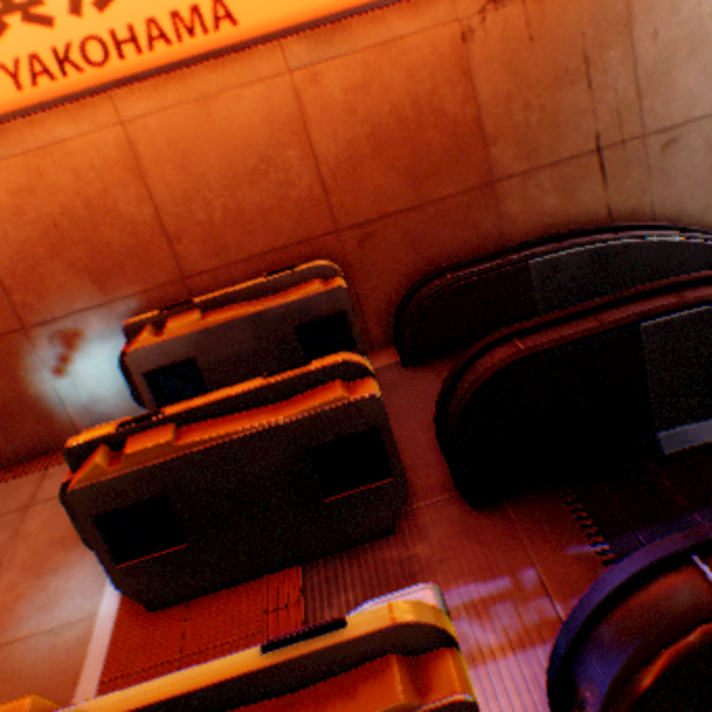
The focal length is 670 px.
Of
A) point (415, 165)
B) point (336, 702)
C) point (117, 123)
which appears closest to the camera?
point (336, 702)

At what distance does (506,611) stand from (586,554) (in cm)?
56

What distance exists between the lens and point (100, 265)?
5954 mm

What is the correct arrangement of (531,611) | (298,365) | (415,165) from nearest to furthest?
(531,611)
(298,365)
(415,165)

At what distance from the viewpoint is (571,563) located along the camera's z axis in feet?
13.0

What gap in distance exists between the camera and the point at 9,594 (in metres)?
5.15

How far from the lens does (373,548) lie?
4500 millimetres

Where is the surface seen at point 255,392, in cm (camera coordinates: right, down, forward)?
(-62, 20, 419)

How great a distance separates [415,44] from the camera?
5396 mm

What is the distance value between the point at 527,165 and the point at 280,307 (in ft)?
8.69

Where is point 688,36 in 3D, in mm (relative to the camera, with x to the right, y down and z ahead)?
(2995, -2885, 5649)

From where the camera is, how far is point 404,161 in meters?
5.86

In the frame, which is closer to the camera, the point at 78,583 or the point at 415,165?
the point at 78,583

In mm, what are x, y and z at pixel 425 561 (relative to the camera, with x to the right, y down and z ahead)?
(423, 1206, 4287)

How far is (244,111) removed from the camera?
548cm

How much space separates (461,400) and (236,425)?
1.38m

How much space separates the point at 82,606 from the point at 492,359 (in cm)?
324

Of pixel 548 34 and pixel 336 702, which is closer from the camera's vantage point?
pixel 336 702

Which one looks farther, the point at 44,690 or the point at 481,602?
the point at 44,690

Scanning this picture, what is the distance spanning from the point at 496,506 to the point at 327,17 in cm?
388

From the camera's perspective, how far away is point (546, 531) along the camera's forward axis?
4186 mm

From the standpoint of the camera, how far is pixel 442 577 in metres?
4.15

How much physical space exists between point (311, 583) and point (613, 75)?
4897 mm
